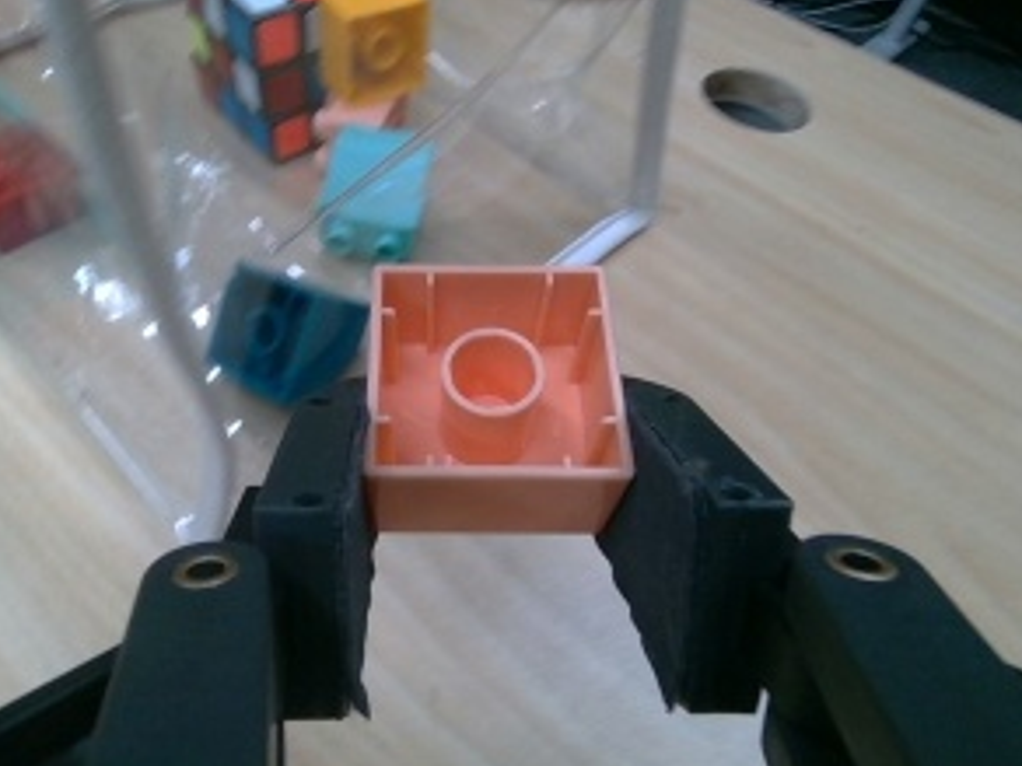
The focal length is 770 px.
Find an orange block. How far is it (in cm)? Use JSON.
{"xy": [495, 438], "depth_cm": 9.6}
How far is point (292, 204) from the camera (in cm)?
27.5
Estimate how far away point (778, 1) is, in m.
1.752
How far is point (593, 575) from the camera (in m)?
0.201
